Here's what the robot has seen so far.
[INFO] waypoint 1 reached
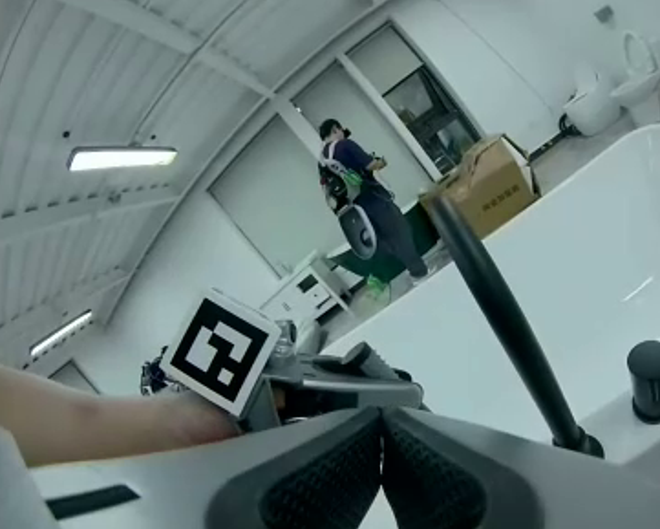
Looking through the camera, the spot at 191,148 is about 11 feet away.
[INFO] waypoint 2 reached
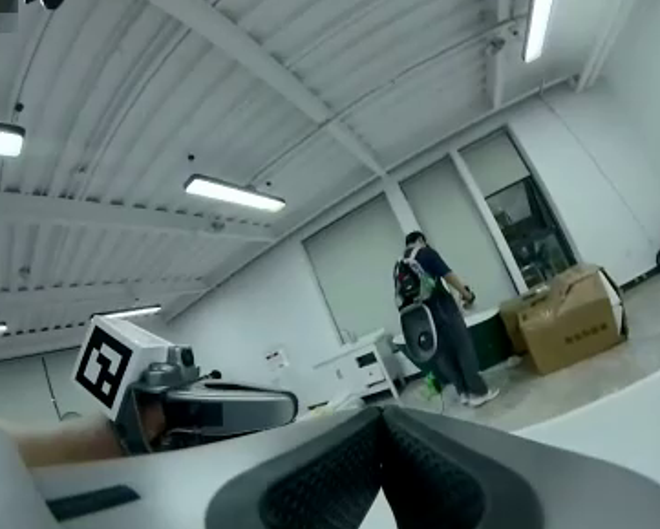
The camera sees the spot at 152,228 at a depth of 9 feet.
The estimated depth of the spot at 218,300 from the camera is 17 feet.
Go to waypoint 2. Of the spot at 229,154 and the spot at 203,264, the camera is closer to the spot at 229,154.
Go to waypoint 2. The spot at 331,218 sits 13 feet from the camera.
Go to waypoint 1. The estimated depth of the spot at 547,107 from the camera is 8 feet.
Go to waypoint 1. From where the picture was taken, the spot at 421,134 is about 11 feet away.
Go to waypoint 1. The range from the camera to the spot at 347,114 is 11 feet.
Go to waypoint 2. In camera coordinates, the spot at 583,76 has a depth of 7 feet.
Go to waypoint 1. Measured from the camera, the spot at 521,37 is 8 feet away.
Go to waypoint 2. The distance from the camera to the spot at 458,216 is 11 feet.
